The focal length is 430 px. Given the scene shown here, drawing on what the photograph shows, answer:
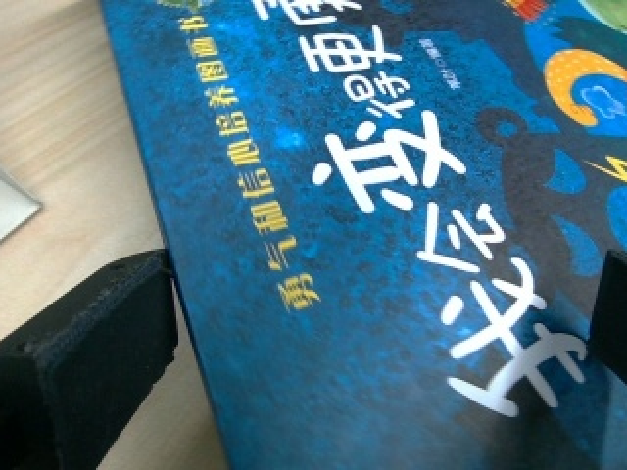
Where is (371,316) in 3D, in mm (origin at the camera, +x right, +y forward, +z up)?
(12, 89, -17)

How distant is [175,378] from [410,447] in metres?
0.07

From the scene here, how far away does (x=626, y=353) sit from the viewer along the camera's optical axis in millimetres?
76

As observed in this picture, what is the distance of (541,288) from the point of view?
0.316 feet

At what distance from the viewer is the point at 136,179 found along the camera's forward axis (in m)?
0.15

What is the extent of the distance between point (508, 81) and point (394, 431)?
12.4cm

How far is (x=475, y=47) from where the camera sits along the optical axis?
0.15m

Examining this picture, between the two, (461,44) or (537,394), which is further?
(461,44)

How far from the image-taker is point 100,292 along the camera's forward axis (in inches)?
2.72

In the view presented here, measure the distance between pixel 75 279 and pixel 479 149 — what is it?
0.13 metres

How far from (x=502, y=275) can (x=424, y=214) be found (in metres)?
0.02

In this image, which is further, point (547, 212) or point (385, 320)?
point (547, 212)

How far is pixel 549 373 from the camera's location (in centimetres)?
8.7

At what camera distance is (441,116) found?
12.7 cm

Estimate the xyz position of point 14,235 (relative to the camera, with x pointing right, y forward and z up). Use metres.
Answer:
(-0.091, 0.136, 0.000)

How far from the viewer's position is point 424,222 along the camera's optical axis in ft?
0.33

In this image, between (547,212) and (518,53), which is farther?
(518,53)

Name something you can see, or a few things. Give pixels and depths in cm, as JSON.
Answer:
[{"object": "blue cover", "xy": [400, 196], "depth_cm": 10.4}]
